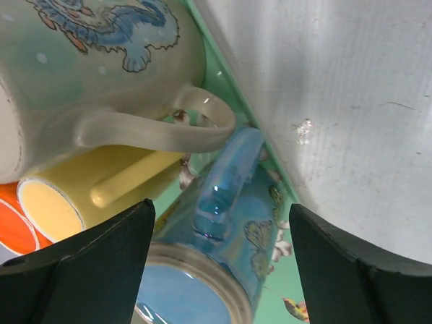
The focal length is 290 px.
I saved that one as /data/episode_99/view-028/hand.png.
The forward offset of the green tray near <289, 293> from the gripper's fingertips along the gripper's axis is 12 mm.
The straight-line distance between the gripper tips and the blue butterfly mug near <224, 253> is 24 mm.
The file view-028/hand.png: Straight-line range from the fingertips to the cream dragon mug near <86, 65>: 90 mm.
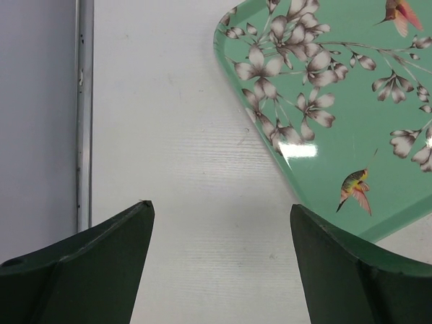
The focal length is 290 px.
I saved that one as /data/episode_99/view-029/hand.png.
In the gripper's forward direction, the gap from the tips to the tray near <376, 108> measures 186 mm.
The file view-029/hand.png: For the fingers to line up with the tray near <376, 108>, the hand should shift 170 mm to the right.
